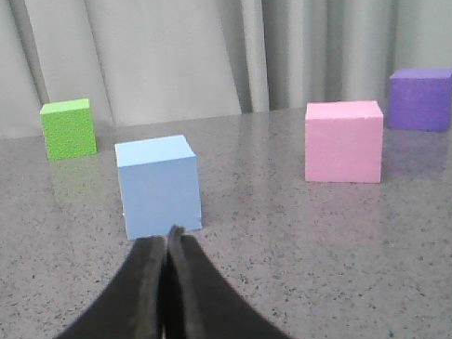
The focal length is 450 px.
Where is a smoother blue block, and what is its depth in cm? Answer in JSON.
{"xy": [158, 176], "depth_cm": 33.9}
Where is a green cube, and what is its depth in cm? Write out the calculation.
Position in the image: (69, 135)
Endpoints: (44, 132), (92, 125)
Span in the image = sqrt((92 - 44)^2 + (132 - 125)^2) = 49 px
Real span: about 5.8 cm
Depth = focal length * real span / span in the image = 450 * 5.8 / 49 = 53.3 cm
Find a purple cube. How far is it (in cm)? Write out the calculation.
Position in the image: (420, 99)
Endpoints: (419, 129), (422, 67)
Span in the image = sqrt((422 - 419)^2 + (129 - 67)^2) = 62 px
Real span: about 7.3 cm
Depth = focal length * real span / span in the image = 450 * 7.3 / 62 = 53.0 cm
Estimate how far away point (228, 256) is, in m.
0.314
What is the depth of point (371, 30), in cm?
66.5
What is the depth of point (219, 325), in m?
0.074
